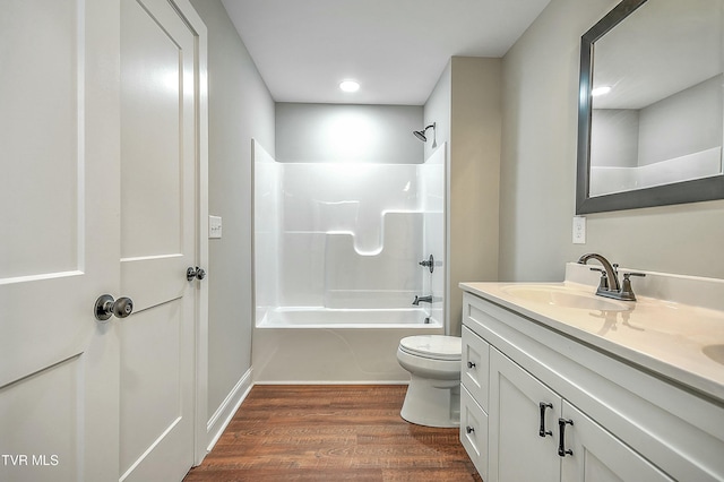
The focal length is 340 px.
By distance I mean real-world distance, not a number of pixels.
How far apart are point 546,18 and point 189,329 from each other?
244cm

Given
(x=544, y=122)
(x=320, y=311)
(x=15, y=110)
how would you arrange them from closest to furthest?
1. (x=15, y=110)
2. (x=544, y=122)
3. (x=320, y=311)

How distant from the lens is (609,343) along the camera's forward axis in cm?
73

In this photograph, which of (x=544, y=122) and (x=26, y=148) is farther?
(x=544, y=122)

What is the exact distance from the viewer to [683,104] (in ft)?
3.68

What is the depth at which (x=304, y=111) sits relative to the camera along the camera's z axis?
3379 mm

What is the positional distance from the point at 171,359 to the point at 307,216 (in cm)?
214

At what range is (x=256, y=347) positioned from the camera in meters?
2.56

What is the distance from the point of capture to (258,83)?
2678mm

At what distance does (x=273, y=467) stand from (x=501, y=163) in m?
2.29

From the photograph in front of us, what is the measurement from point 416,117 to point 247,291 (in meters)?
2.34

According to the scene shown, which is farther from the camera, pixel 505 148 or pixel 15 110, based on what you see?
pixel 505 148

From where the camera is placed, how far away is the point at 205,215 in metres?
1.62

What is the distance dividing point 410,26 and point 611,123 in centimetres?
129

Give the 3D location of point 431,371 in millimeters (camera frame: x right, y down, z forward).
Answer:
(395, 743, 1938)

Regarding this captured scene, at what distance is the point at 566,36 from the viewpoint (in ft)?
5.63

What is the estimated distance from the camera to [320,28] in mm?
2109

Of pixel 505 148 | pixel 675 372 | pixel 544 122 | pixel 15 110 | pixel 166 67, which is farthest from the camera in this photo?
pixel 505 148

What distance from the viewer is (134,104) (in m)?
1.14

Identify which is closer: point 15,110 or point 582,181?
point 15,110

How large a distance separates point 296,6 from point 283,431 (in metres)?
2.40

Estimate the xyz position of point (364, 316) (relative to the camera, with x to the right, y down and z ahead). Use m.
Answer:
(0.03, 0.72, 3.25)

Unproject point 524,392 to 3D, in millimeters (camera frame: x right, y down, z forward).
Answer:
(523, 486, 1099)
